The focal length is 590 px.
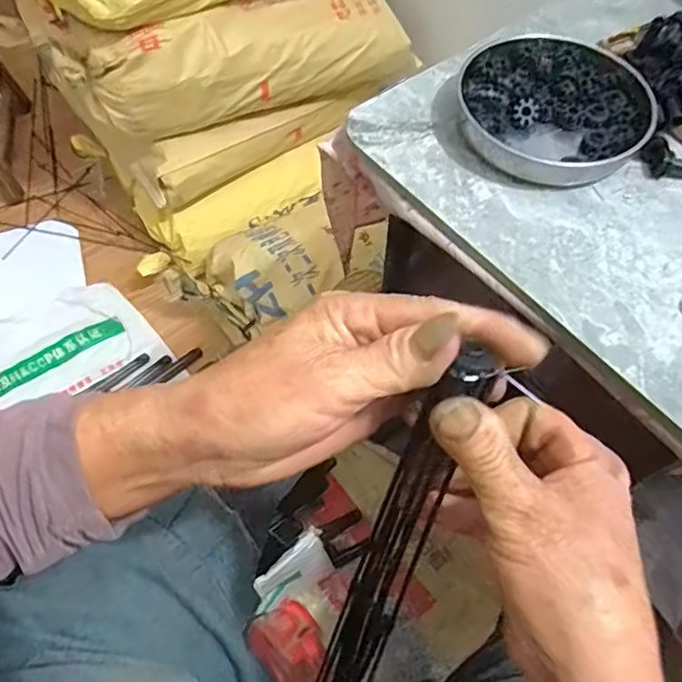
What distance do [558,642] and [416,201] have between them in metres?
0.303

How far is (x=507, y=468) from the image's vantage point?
0.724ft

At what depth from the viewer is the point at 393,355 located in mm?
221

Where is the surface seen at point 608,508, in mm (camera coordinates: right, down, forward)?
(99, 62, 217)

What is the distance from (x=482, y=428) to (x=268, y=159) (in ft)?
3.823

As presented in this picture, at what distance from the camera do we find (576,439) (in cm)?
23.8

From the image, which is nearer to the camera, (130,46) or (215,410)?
(215,410)

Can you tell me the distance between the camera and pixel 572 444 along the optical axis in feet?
0.777

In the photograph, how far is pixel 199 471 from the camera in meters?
0.241

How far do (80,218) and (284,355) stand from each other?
1.446 metres

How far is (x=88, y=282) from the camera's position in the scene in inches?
53.59

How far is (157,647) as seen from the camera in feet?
1.389

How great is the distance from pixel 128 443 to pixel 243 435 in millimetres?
51

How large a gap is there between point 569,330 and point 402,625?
79.7cm

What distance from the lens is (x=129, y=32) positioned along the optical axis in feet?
3.068

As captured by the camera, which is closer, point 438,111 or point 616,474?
point 616,474

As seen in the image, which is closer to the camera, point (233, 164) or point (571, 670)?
point (571, 670)

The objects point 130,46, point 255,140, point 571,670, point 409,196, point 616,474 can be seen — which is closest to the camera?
point 571,670

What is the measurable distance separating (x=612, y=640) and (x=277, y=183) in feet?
4.056

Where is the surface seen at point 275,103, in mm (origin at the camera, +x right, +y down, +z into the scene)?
(-131, -471, 1168)

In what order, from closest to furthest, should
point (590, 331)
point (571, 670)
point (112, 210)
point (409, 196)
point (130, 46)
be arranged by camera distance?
1. point (571, 670)
2. point (590, 331)
3. point (409, 196)
4. point (130, 46)
5. point (112, 210)

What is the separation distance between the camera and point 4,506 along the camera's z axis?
9.42 inches

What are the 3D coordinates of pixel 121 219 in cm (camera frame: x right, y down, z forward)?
(-54.9, -30.2, 146.7)
